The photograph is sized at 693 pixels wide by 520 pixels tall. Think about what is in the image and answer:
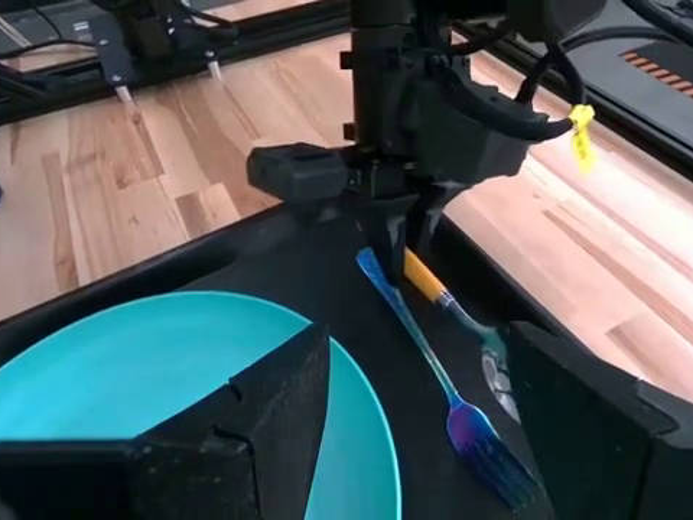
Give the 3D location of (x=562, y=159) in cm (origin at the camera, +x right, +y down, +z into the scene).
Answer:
(20.6, -9.5, 43.0)

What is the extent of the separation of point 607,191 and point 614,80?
7.176ft

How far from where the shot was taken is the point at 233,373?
304 mm

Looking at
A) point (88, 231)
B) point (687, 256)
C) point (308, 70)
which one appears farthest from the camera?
point (308, 70)

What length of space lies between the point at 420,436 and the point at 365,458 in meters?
0.04

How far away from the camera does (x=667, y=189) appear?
39.3 centimetres

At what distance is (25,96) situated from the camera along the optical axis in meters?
0.54

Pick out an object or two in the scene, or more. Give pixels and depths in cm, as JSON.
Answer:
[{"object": "blue-handled fork", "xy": [417, 344], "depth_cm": 31.0}]

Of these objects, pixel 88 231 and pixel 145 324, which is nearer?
pixel 145 324

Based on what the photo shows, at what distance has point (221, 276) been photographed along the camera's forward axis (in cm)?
36.4

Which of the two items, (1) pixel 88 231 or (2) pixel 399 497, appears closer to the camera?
(2) pixel 399 497

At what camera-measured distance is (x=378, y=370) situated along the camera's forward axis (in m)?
0.30

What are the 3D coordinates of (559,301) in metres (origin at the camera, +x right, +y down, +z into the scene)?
(0.154, 0.030, 0.326)

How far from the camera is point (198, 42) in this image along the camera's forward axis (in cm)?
58.7

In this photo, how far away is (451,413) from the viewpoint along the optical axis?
10.97 inches

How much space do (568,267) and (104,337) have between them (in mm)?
329

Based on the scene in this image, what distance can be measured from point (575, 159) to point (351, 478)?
0.35 m

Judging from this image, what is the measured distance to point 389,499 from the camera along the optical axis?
230 mm
